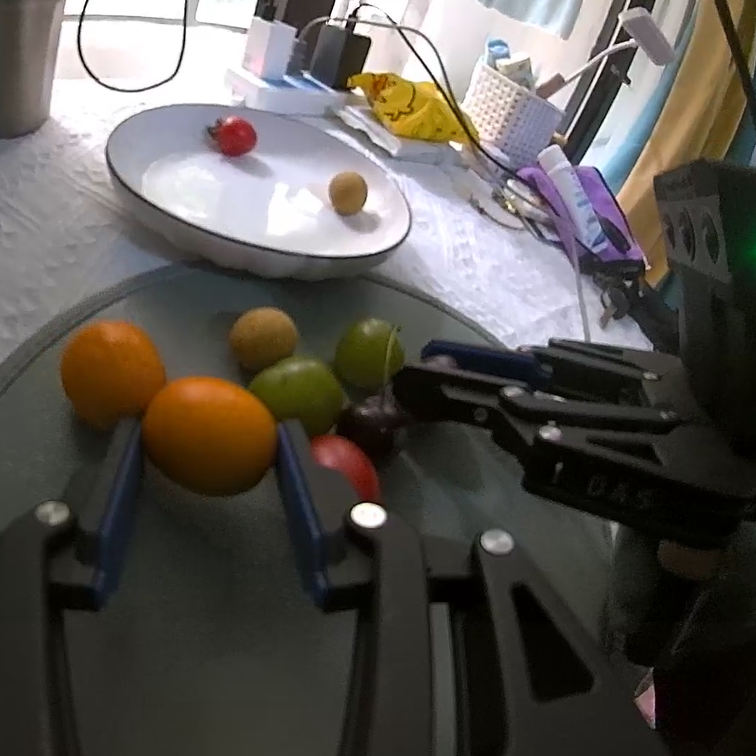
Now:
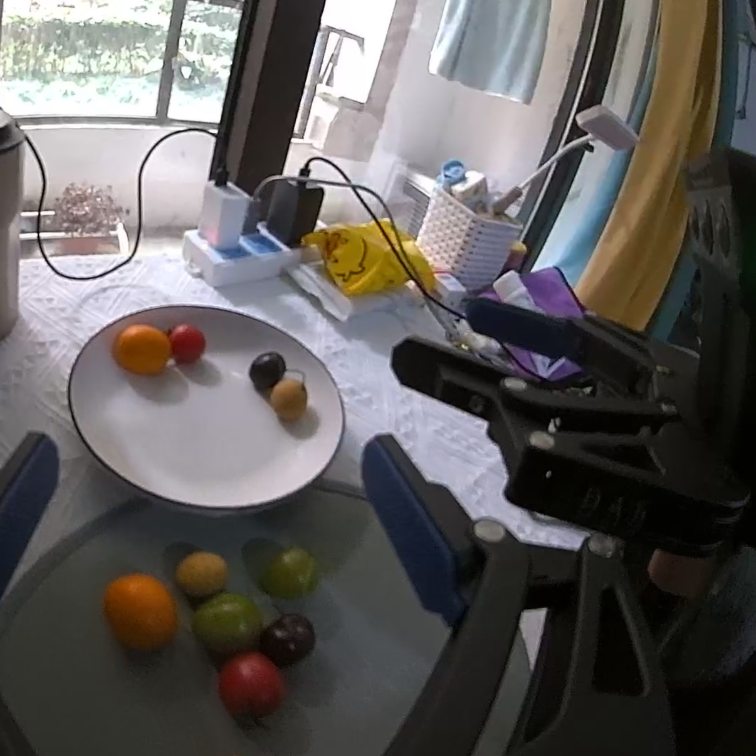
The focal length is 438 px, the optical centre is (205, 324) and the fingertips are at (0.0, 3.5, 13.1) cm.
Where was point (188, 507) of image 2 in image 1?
[251, 251]
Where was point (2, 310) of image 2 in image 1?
[36, 94]
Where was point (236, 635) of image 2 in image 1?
[314, 403]
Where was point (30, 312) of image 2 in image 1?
[62, 114]
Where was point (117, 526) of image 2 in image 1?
[152, 289]
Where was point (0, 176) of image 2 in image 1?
out of view
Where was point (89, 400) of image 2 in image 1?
[133, 155]
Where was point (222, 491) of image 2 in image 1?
[286, 243]
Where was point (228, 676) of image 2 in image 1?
[306, 459]
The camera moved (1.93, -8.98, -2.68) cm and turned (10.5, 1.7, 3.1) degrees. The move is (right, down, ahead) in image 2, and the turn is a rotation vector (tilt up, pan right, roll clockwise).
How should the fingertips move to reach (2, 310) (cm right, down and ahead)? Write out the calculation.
In image 1: (36, 94)
Lens distortion: too large to triangulate
Depth by eye ≈ 30.2 cm
Right of the camera ≈ -15.2 cm
Down from the camera ≈ -1.1 cm
Offset = (right, down, depth) - fingertips = (-15.2, -1.1, 30.2) - (0.0, 3.5, 13.1) = (-15.2, -4.6, 17.1) cm
Between the fingers? no
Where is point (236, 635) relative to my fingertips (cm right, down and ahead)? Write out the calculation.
In image 1: (314, 403)
Lens distortion: too large to triangulate
Depth by eye ≈ 15.9 cm
Right of the camera ≈ 1.4 cm
Down from the camera ≈ 13.9 cm
Offset = (right, down, depth) - fingertips = (1.4, 13.9, 15.9) - (0.0, 3.5, 13.1) = (1.4, 10.4, 2.8) cm
Between the fingers? no
